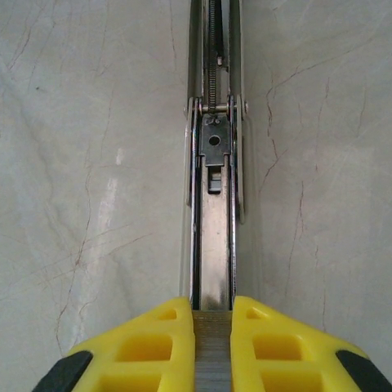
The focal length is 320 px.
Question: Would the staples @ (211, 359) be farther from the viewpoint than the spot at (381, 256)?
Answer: no

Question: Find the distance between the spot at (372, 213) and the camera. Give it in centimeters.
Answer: Close to 13.0 cm.

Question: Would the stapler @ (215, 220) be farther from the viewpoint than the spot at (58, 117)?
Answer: no

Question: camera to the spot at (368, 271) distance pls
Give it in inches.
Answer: Somewhere near 4.9 in.

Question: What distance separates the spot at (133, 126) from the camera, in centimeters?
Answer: About 16.3 cm from the camera.

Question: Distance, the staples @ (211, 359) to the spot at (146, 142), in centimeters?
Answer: approx 10.2 cm

